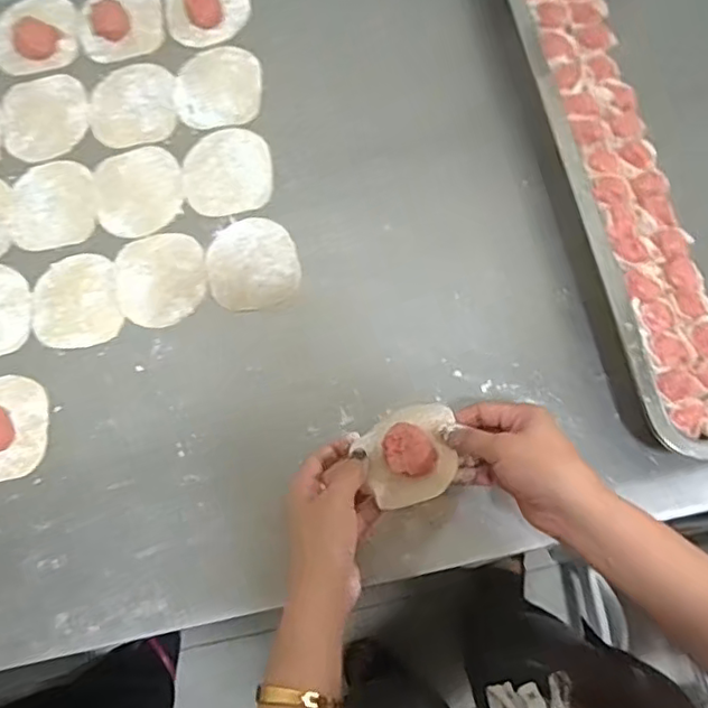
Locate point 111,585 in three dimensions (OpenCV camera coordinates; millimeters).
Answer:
(-186, 179, 483)

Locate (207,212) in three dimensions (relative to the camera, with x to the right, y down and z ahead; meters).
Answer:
(-0.129, -0.123, 0.589)

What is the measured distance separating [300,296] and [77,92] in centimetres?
29.4

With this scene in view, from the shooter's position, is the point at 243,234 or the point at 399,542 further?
the point at 243,234

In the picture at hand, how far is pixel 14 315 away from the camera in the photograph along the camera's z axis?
55.6 centimetres

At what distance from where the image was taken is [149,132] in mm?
611

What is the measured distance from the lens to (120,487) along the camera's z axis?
1.671 ft

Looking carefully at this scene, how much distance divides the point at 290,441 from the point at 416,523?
11.9 centimetres

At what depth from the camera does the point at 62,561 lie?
19.21 inches

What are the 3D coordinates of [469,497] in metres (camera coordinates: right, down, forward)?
(0.090, 0.113, 0.502)

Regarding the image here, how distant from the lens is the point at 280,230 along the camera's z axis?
0.585 m

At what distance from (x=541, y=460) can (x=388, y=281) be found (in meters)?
0.225

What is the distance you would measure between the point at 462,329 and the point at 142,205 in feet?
0.984

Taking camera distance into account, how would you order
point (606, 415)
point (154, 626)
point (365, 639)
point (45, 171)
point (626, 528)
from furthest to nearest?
point (365, 639) > point (45, 171) > point (606, 415) > point (154, 626) > point (626, 528)

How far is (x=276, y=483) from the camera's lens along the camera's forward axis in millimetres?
512

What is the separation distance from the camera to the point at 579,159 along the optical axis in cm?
56.2

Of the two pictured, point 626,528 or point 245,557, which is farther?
point 245,557

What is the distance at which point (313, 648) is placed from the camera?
0.372 m

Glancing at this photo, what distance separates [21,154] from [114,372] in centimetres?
22.9

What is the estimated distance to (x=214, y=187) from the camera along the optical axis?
0.596 metres

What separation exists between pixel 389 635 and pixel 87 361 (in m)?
0.922

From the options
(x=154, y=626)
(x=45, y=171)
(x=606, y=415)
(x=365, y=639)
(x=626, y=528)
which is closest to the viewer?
(x=626, y=528)

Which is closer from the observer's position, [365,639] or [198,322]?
[198,322]
